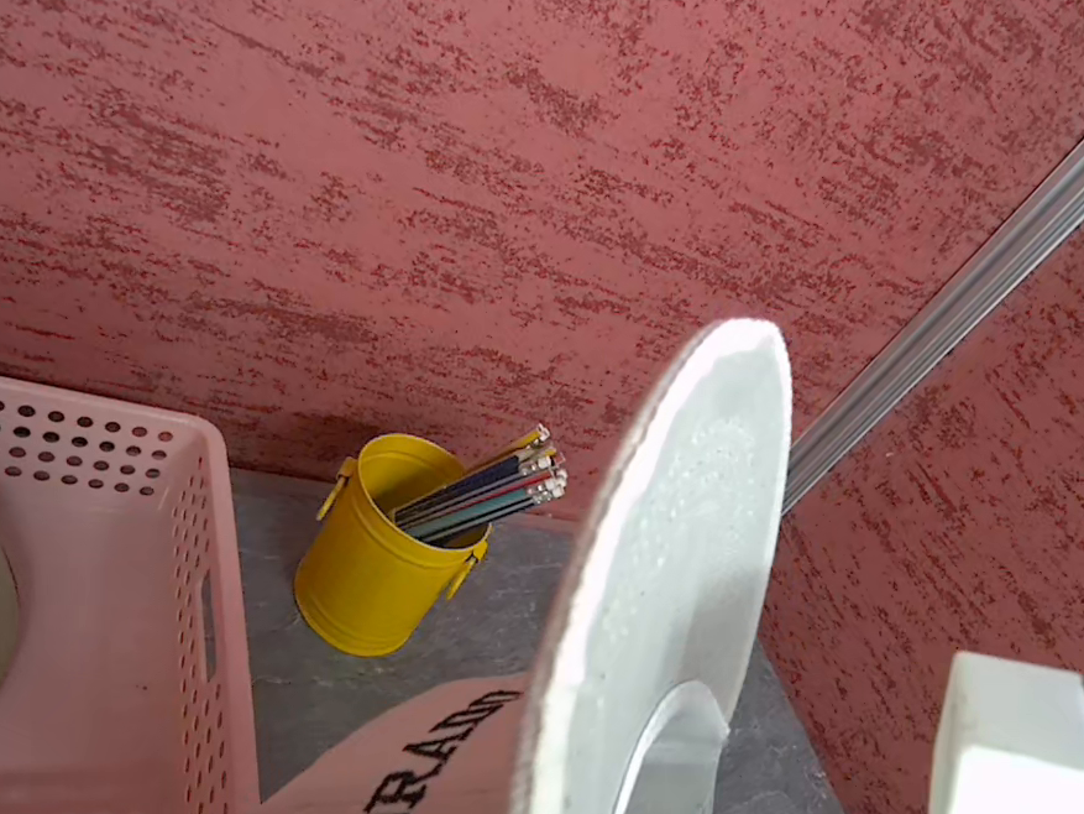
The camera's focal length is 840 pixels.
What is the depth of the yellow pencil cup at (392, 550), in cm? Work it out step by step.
Real size ~ 9.6 cm
Endpoints: (329, 498), (448, 597)
Size in pixels = sqrt((448 - 329)**2 + (597 - 498)**2) = 155 px
Depth = focal length * real size / size in pixels = 840 * 9.6 / 155 = 52.0 cm
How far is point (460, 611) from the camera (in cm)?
65.3
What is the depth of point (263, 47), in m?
0.433
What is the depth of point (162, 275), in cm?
51.1
